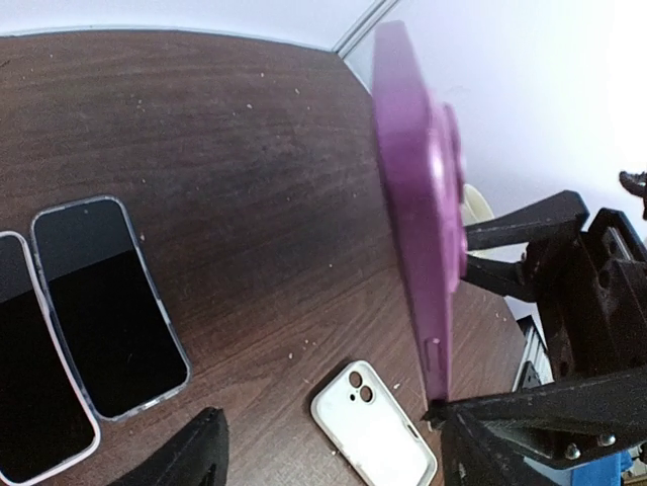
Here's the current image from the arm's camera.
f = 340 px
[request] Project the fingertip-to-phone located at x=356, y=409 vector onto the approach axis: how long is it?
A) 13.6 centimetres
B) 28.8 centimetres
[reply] A)
